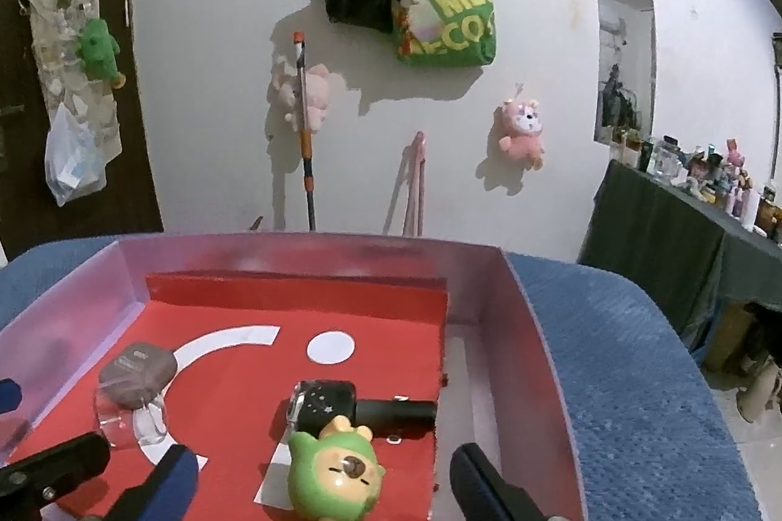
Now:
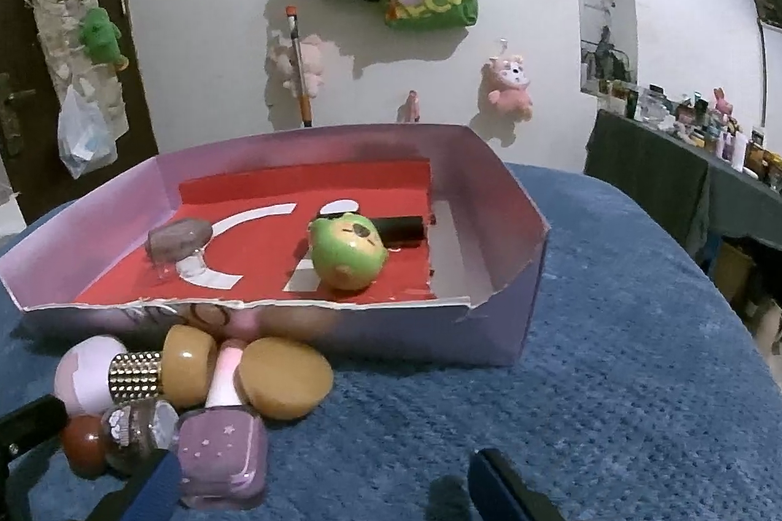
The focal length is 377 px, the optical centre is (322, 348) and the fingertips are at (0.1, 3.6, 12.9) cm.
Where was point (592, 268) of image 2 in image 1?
[618, 457]
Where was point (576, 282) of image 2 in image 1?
[600, 487]
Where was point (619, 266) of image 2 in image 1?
[647, 446]
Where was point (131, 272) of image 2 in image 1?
[87, 404]
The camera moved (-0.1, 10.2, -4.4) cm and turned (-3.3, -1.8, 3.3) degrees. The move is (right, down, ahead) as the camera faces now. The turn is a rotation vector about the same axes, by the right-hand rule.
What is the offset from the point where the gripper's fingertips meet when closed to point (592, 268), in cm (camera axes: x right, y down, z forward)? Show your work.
Same point in image 1: (618, 457)
Lens distortion: too large to triangulate
Depth by eye ≈ 21.0 cm
Right of the camera ≈ 18.8 cm
Down from the camera ≈ -5.6 cm
From the fingertips = (right, down, depth) - fingertips = (18.8, -5.6, 21.0) - (0.1, 3.6, 12.9) = (18.7, -9.2, 8.1) cm
Between the fingers? no
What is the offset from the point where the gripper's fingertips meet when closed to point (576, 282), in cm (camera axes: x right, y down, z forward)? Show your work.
Same point in image 1: (600, 487)
Lens distortion: too large to triangulate
Depth by eye ≈ 19.9 cm
Right of the camera ≈ 16.2 cm
Down from the camera ≈ -4.2 cm
From the fingertips = (right, down, depth) - fingertips = (16.2, -4.2, 19.9) - (0.1, 3.6, 12.9) = (16.1, -7.8, 7.0) cm
Between the fingers? no
